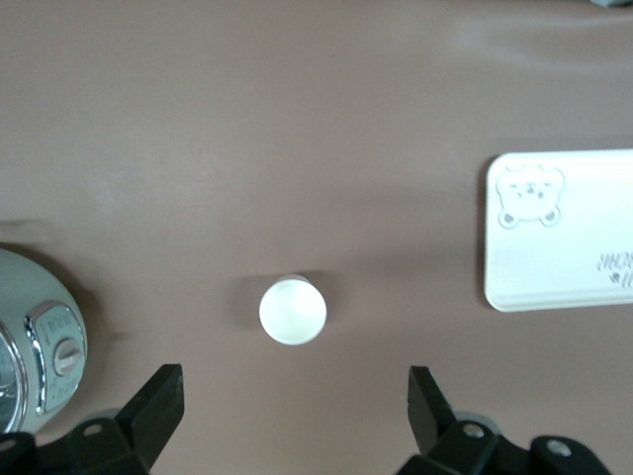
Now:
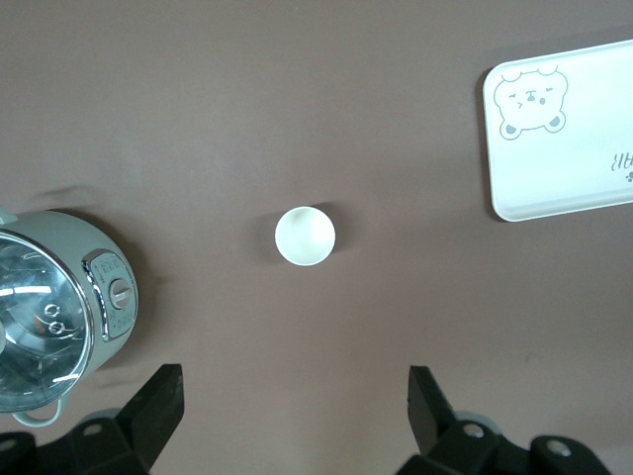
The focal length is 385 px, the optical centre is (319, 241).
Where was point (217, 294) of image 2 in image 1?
[180, 358]
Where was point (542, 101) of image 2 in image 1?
[540, 195]
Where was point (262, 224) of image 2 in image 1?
[243, 286]
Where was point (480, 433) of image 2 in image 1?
on the gripper
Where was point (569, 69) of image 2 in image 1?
[567, 168]
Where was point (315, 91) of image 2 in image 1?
[318, 153]
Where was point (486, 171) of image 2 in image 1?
[481, 257]
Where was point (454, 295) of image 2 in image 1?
[436, 380]
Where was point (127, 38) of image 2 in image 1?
[118, 66]
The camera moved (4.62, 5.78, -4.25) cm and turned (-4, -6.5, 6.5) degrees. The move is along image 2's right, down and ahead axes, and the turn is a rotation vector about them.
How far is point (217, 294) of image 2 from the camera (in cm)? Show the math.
In image 1: (180, 358)
Lens distortion: small
With the camera's turn undone = (180, 358) rotated by (4, 6.5, -6.5) degrees = (241, 338)
Disparity in y = 338 - 294 = 44 px
Pixels from centre = 338 - 241 = 97 px
Depth = (focal length · move down - pixels from centre · move ahead) / disparity = (385 · 5.78 - 97 · (-4.25)) / 44 = (2225.3 - (-412.25)) / 44 = 2637.55 / 44 = 59.9 cm
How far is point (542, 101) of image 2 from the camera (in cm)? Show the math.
In image 1: (540, 195)
Lens distortion: small
With the camera's turn undone = (540, 195) rotated by (4, 6.5, -6.5) degrees = (597, 133)
Disparity in x = 597 - 542 = 55 px
Pixels from centre = 597 - 319 = 278 px
Depth = (focal length · move right - pixels from centre · move ahead) / disparity = (385 · 4.62 - 278 · (-4.25)) / 55 = (1778.7 - (-1181.5)) / 55 = 2960.2 / 55 = 53.8 cm
